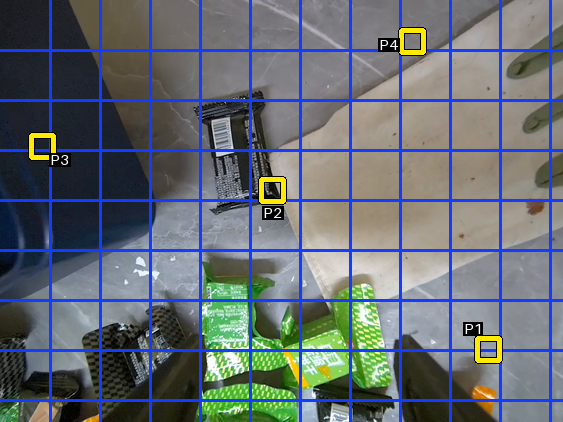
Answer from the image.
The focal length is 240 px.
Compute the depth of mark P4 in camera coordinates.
17.2 cm
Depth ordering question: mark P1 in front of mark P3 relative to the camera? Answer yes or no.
No
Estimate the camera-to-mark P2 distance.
18.7 cm
